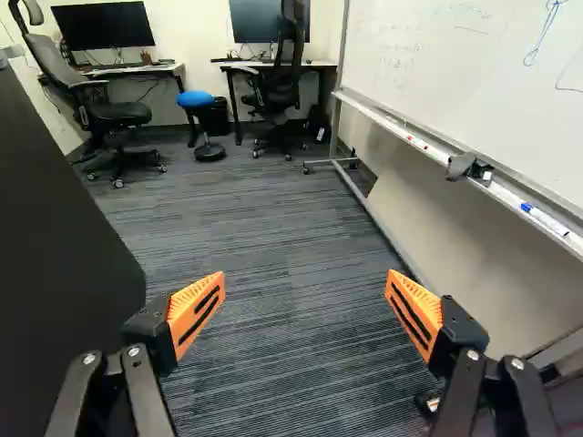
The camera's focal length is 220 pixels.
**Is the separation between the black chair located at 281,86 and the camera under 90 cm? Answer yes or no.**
no

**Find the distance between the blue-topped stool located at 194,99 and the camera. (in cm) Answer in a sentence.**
From the look of it, the blue-topped stool located at 194,99 is 188.2 cm from the camera.

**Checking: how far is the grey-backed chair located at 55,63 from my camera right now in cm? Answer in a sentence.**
The range from the camera to the grey-backed chair located at 55,63 is 148.6 cm.

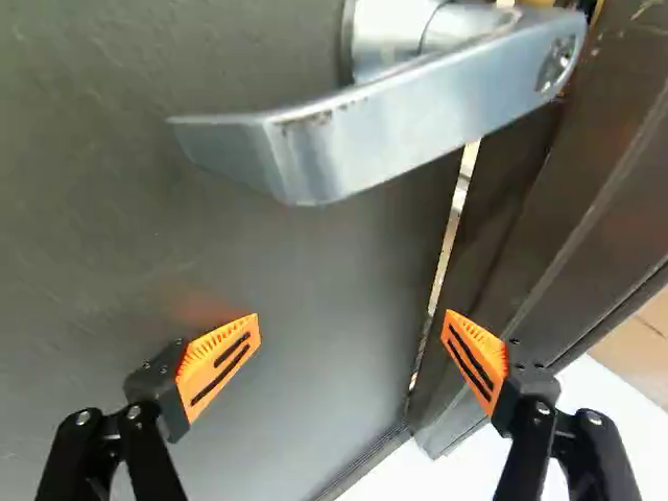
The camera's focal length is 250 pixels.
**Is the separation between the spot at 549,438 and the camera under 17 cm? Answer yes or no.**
yes

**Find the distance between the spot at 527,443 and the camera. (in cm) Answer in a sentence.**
From the look of it, the spot at 527,443 is 8.9 cm from the camera.

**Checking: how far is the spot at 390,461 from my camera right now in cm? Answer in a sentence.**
The range from the camera to the spot at 390,461 is 76.7 cm.

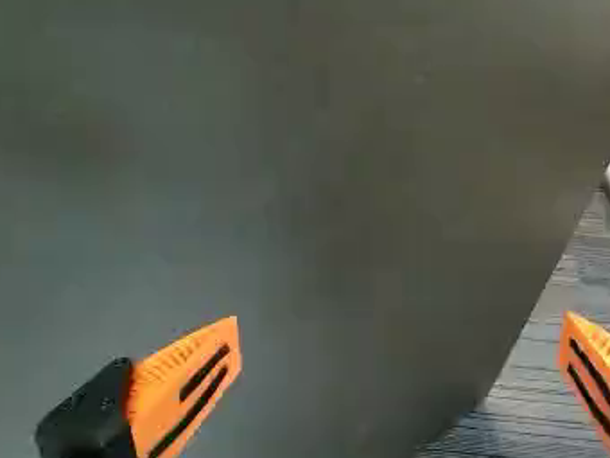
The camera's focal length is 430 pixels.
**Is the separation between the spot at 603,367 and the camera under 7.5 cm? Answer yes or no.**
no

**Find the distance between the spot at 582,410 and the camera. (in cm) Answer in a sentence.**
From the look of it, the spot at 582,410 is 92.4 cm from the camera.

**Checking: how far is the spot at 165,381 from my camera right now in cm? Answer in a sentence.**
The range from the camera to the spot at 165,381 is 14.6 cm.

